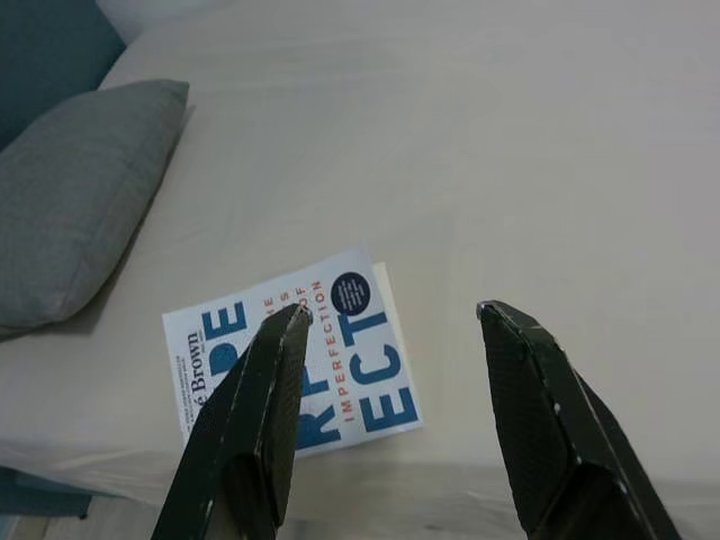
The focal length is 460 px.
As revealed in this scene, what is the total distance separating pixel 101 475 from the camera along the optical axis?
1.556ft

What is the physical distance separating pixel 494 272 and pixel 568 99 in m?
0.247

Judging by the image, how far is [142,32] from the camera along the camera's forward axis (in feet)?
3.008

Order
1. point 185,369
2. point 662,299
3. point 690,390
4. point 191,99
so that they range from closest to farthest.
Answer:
point 690,390
point 662,299
point 185,369
point 191,99

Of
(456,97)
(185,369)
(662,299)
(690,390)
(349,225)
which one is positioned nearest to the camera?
(690,390)

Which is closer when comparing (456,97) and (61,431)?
(61,431)

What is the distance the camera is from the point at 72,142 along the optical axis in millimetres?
558

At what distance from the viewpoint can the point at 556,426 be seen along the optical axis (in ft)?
0.231

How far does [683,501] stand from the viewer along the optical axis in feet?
1.001

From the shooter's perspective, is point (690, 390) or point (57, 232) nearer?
point (690, 390)

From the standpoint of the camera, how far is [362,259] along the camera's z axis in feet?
1.191

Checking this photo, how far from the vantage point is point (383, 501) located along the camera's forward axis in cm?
36.1

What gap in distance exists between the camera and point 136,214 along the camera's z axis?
564mm

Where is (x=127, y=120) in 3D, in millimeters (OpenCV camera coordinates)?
(-303, -194, 587)

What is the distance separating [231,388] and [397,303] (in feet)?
1.052

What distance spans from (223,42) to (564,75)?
0.572 metres

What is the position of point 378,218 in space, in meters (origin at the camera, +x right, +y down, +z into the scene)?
(0.018, -0.051, 0.457)

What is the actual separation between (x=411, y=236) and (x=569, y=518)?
369 millimetres

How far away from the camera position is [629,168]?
426mm

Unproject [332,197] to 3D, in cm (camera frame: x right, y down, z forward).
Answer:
(-3.1, -7.9, 49.4)

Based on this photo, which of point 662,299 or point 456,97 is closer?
point 662,299

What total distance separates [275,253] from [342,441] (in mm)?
208

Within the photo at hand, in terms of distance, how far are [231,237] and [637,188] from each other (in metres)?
0.409
